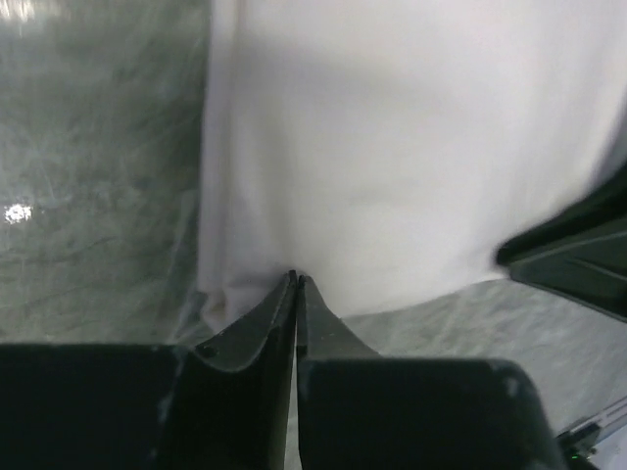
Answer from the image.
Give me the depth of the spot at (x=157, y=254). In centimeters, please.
14.1 centimeters from the camera.
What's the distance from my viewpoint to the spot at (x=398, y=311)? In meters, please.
Roughly 0.224 meters from the viewpoint.
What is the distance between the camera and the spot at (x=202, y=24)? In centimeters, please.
I'd say 12.2 centimeters.
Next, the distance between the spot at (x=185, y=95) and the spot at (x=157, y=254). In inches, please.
Close to 2.3 inches.
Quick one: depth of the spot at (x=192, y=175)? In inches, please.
About 5.4 inches from the camera.
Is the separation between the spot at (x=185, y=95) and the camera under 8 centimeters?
no
